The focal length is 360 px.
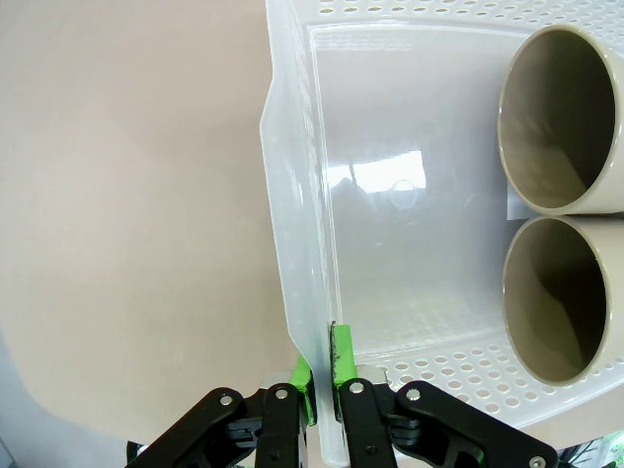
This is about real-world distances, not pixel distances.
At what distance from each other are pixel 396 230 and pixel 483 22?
0.476 feet

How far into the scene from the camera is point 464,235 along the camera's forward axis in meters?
0.211

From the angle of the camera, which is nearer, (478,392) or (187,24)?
(478,392)

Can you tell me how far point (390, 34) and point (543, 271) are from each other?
0.538 ft

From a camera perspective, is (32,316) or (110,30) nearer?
(110,30)

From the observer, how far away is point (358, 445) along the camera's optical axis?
75 mm

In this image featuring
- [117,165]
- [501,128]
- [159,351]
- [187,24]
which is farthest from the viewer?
[159,351]

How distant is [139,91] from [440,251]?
0.232 metres

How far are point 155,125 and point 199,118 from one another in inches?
1.39

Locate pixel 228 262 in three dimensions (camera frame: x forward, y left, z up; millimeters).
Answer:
(243, 58, -19)

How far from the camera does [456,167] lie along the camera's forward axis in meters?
0.201

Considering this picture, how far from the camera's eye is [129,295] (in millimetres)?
264

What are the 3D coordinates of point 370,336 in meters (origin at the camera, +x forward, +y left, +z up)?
(0.232, -0.040, -0.069)

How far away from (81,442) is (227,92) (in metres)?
0.464

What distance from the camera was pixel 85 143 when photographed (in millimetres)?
236

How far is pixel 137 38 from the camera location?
21.0cm

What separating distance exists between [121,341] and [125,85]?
0.703 feet

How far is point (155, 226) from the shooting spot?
0.802ft

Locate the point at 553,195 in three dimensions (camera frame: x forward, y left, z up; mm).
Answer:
(162, -130, 21)

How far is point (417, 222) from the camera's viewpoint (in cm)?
21.2

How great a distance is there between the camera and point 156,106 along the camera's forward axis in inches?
8.73

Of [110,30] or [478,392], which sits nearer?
[478,392]

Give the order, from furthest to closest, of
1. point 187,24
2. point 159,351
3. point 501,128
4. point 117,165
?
point 159,351 > point 117,165 > point 187,24 > point 501,128
